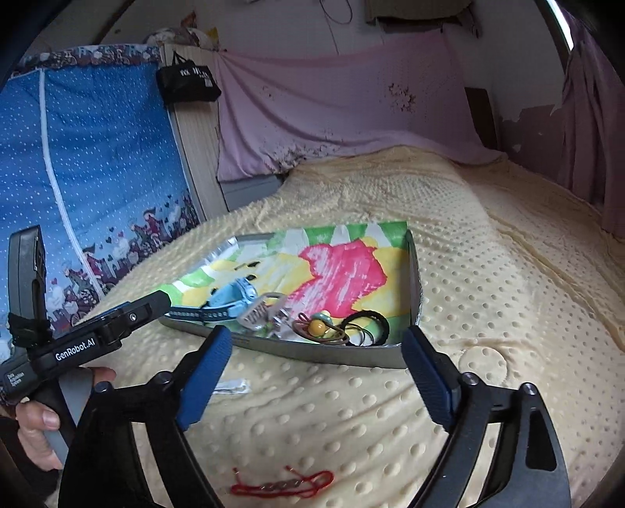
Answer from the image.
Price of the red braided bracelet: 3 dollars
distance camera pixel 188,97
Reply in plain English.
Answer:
The camera sees pixel 188,97 at a depth of 38.9 inches.
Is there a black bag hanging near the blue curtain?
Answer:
Yes, a black bag hangs beside the blue curtain.
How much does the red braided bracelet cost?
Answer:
3 dollars
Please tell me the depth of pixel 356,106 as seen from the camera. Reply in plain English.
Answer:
The camera sees pixel 356,106 at a depth of 51.1 inches.
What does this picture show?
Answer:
A hand-held gripper is pointed at a bed with a cream, bumpy cover, on which a shallow tray holds a blue watch and other small accessories.
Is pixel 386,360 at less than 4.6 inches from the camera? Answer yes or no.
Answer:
no
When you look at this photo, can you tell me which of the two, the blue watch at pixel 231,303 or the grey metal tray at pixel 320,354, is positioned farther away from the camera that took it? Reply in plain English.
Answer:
Between the grey metal tray at pixel 320,354 and the blue watch at pixel 231,303, the one that lies farther from the camera is the blue watch.
